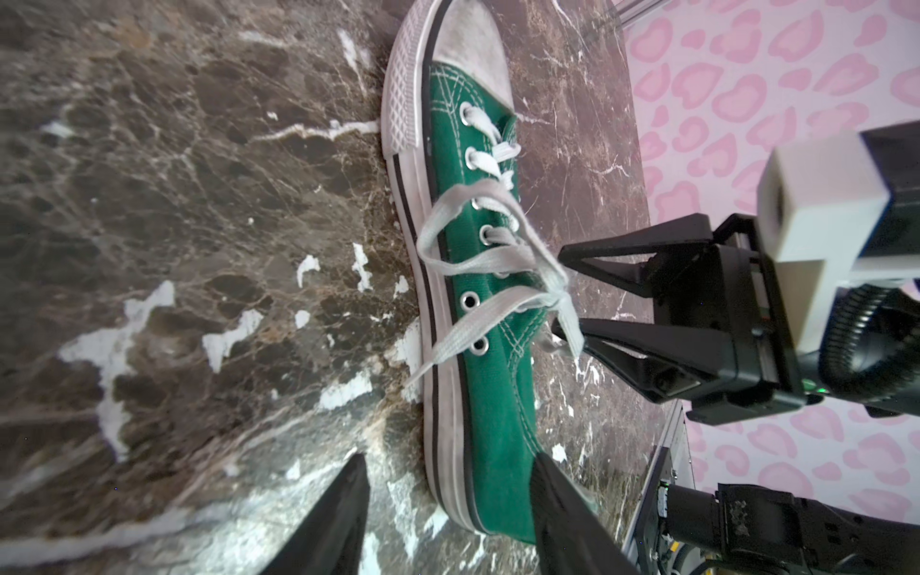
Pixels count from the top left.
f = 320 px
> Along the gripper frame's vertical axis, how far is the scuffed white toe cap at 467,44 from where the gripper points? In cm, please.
11.5 centimeters up
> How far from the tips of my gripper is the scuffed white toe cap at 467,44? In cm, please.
16.8 centimeters
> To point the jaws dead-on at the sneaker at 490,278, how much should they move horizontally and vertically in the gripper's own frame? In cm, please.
2.1 centimeters to the right and 2.5 centimeters up
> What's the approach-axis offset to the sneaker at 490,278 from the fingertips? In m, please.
0.071 meters
